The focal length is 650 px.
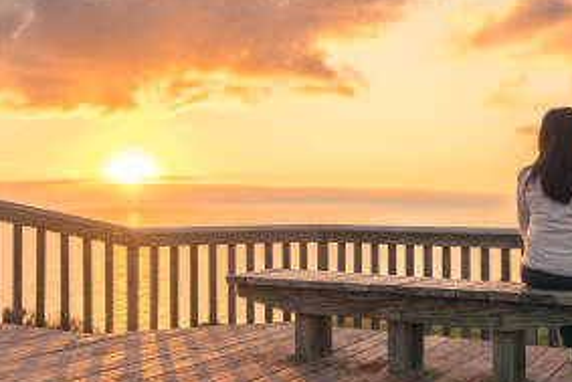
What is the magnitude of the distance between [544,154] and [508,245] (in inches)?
54.8

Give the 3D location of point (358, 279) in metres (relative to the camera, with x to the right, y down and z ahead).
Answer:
(0.48, 0.57, 4.25)

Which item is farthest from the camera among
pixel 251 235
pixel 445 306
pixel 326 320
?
pixel 251 235

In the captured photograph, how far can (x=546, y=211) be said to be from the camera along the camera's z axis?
3.99 m

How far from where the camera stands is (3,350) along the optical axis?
16.5 feet

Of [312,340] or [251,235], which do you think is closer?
[312,340]

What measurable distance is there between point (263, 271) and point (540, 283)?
1.88 m

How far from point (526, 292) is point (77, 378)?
106 inches

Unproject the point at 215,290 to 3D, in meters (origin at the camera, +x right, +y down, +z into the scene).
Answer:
(-0.63, 0.88, 6.02)

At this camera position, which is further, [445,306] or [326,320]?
[326,320]

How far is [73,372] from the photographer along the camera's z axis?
14.0ft

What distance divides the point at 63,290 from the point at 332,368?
273 centimetres

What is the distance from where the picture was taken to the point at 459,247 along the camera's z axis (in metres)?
5.54

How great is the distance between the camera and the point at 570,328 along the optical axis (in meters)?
4.42

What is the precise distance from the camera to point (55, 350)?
5.00 metres

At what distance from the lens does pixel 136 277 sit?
5.44 m

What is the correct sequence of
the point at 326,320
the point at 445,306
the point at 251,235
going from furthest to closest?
the point at 251,235
the point at 326,320
the point at 445,306

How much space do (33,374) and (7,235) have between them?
218 feet

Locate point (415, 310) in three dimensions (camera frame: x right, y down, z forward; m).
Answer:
(0.79, 0.71, 3.98)

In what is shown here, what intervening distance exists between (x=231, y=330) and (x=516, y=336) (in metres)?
2.50

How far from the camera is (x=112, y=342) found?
17.1ft

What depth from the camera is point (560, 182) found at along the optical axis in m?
3.89

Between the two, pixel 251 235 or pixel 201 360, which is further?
pixel 251 235
